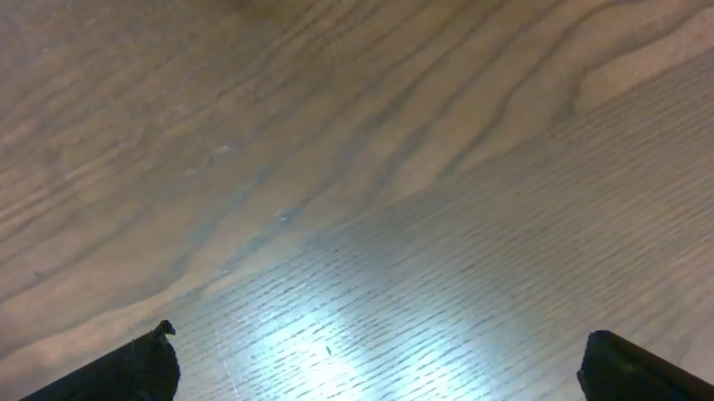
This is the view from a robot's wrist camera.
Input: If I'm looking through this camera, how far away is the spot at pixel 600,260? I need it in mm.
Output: 233
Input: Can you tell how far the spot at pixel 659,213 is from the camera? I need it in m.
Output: 0.228
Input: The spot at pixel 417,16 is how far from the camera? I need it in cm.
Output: 20.5
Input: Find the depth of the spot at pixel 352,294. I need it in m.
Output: 0.236
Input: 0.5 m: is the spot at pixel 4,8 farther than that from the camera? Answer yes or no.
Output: no
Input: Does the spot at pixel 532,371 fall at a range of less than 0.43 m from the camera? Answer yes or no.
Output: yes
